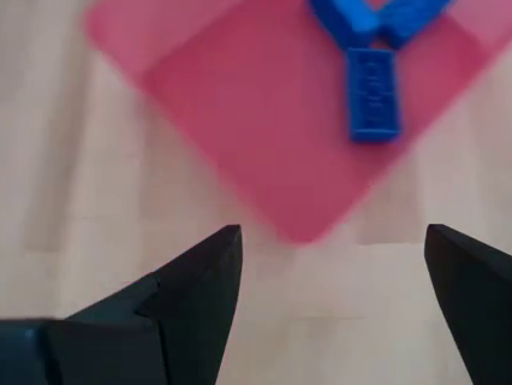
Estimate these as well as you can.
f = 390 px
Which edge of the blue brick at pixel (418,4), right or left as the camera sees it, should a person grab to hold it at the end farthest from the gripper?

right

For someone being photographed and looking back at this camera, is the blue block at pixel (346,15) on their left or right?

left

